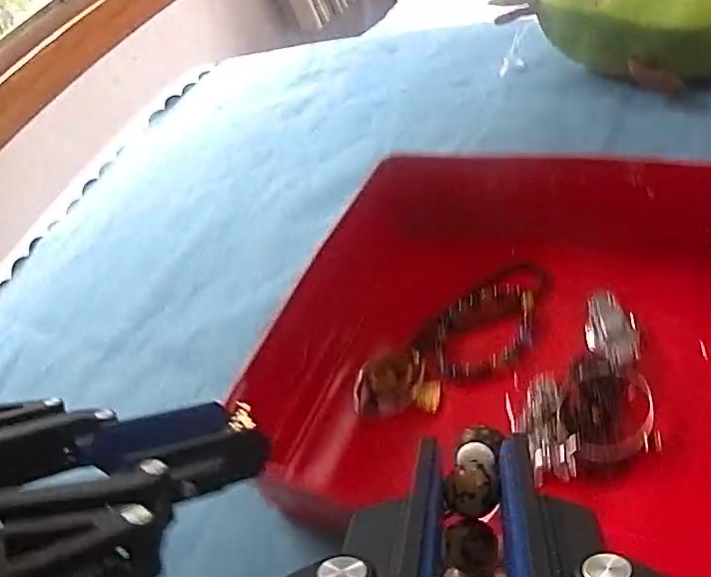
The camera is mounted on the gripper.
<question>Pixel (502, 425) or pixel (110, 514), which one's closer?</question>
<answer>pixel (110, 514)</answer>
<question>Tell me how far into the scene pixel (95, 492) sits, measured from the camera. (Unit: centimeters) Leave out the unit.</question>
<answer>15.2</answer>
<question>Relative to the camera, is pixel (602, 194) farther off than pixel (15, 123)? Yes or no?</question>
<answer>No.</answer>
